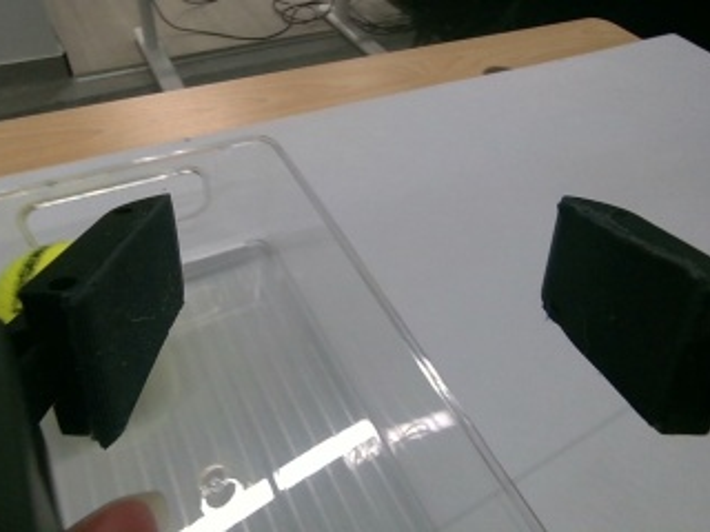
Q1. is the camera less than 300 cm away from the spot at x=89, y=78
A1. Yes

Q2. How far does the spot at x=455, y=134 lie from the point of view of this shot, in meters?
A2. ~0.397 m

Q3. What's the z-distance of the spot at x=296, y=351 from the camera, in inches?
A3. ~9.7 in

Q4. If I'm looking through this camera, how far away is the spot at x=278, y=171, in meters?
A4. ~0.335 m

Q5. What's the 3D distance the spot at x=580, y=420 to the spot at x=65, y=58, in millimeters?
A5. ~1787 mm

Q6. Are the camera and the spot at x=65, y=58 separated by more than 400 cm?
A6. No

